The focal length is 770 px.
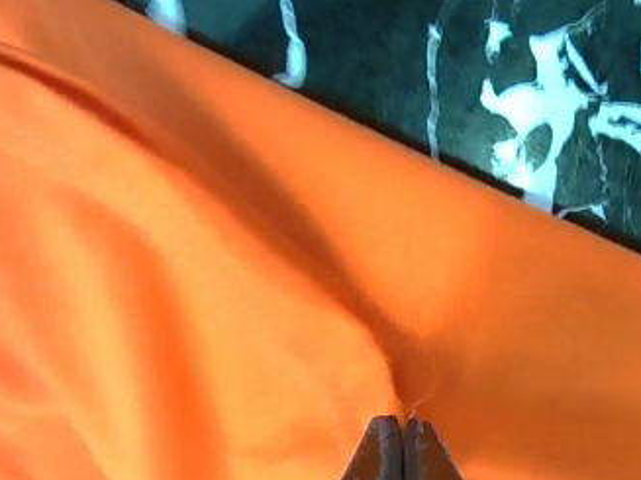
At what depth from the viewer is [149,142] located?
0.181 m

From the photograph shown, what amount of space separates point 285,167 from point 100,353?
2.61 inches

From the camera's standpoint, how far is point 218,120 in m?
0.183

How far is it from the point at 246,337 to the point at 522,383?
64mm

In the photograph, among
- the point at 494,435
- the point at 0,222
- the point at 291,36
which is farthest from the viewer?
the point at 0,222

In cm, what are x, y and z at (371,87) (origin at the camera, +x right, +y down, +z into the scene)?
(1.1, -3.2, 16.8)

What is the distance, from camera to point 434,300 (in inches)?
6.27

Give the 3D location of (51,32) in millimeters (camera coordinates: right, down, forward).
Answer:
(-65, -50, 205)

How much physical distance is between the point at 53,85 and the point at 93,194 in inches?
1.04

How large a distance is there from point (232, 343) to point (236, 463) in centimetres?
3.1

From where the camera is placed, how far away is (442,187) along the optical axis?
0.157 metres

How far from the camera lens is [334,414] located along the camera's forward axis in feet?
0.557

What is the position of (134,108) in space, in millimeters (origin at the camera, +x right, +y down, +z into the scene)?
(-43, -30, 192)

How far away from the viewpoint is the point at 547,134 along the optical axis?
0.148 m

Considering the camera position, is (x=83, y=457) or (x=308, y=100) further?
(x=83, y=457)

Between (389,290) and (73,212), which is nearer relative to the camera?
(389,290)

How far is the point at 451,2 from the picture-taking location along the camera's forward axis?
15.6 centimetres

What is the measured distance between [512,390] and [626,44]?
0.069 metres

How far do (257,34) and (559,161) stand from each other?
0.075 m

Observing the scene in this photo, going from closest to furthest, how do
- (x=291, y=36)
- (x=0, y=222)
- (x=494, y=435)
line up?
(x=494, y=435), (x=291, y=36), (x=0, y=222)

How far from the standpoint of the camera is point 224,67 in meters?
0.182

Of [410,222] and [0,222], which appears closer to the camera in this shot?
[410,222]

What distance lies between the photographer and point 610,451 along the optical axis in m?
0.140
